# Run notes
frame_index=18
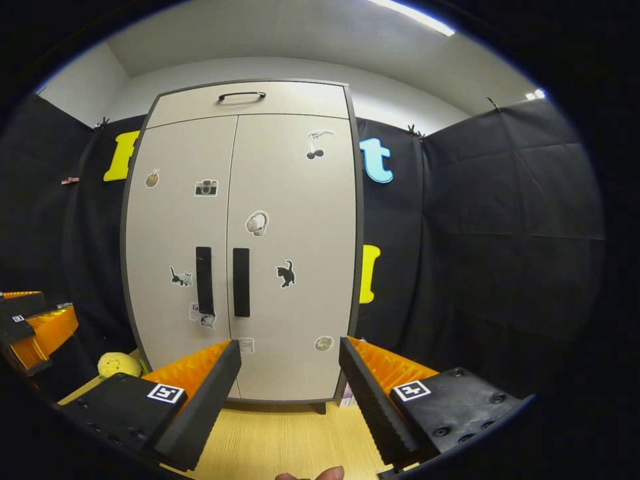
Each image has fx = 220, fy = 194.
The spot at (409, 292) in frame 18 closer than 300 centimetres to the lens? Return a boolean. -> true
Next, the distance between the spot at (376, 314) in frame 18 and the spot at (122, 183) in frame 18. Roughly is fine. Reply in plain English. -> The distance is about 149 centimetres.
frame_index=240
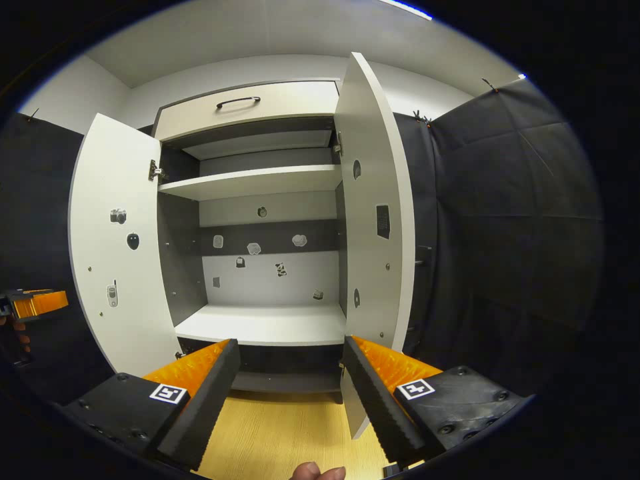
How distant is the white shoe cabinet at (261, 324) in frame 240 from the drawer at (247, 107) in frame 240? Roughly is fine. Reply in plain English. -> Around 68 centimetres, point to point.
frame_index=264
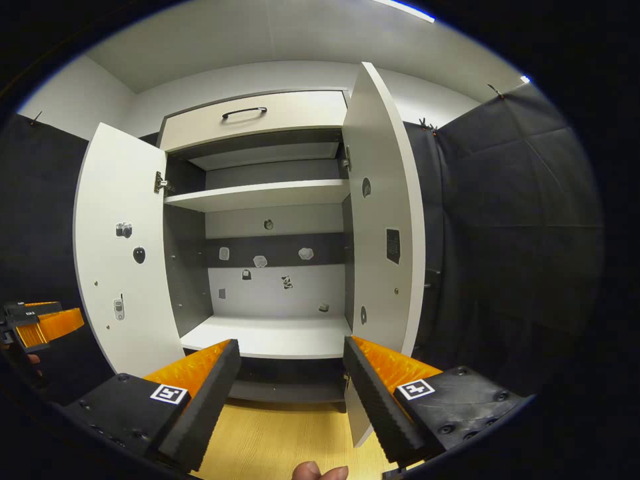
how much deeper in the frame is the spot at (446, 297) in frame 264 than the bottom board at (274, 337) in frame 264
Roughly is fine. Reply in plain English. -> Roughly 38 centimetres farther from the camera.
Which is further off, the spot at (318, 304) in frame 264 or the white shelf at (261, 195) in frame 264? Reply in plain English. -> It would be the spot at (318, 304) in frame 264.
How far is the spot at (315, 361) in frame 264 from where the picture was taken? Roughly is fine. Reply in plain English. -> Estimated at 67 centimetres.
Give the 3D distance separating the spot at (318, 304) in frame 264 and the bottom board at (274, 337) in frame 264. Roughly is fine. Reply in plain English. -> The distance is about 23 centimetres.
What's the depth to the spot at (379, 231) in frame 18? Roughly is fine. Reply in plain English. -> I'd estimate 107 centimetres.
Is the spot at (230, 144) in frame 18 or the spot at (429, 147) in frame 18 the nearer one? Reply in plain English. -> The spot at (230, 144) in frame 18, I think.
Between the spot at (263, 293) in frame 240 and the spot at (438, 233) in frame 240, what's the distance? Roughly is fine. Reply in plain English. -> It comes to 92 centimetres.
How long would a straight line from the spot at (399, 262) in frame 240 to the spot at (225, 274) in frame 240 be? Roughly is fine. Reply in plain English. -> Roughly 67 centimetres in a straight line.
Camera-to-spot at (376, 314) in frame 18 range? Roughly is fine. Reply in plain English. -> The spot at (376, 314) in frame 18 sits about 107 centimetres away.
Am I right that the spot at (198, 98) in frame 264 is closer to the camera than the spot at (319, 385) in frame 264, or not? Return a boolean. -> false
